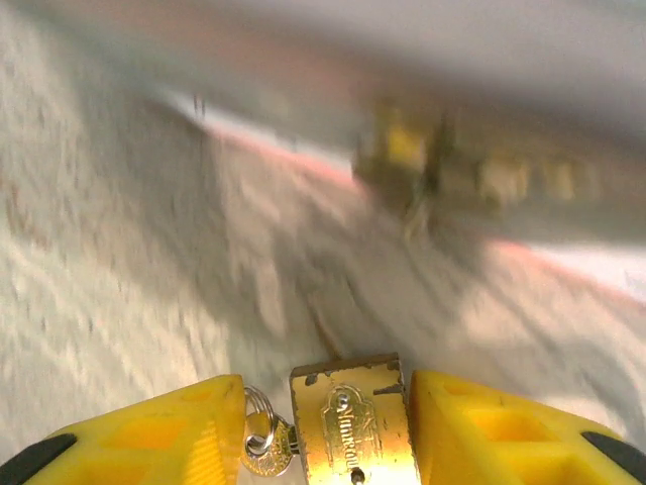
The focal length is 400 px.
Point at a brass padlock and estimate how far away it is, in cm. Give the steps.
Location: (353, 429)
Edge pixels: (298, 436), (407, 417)
Size in the image = √((407 − 298)² + (436 − 417)²) = 111 px
True size ≈ 2.5 cm
Distance from the camera = focal length × true size / size in the image = 400 × 2.5 / 111 = 9.0 cm
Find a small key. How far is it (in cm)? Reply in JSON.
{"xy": [264, 445], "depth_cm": 10.0}
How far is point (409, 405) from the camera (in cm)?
9.3
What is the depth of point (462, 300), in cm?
9.7
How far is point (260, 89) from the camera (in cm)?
10.3
